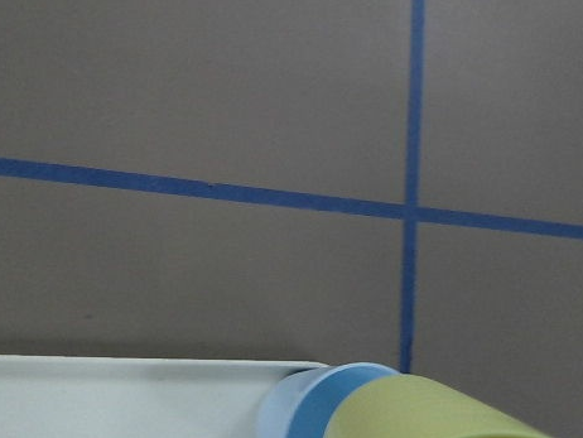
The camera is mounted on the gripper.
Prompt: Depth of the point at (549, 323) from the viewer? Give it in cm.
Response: 40.7cm.

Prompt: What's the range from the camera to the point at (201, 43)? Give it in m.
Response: 0.363m or so.

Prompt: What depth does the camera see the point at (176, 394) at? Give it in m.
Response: Estimated at 0.321m.

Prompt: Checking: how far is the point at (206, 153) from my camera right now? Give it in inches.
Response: Close to 13.9in.

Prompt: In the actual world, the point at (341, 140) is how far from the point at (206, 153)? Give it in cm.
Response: Somewhere around 8.9cm.

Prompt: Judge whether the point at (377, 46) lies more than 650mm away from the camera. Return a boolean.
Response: False

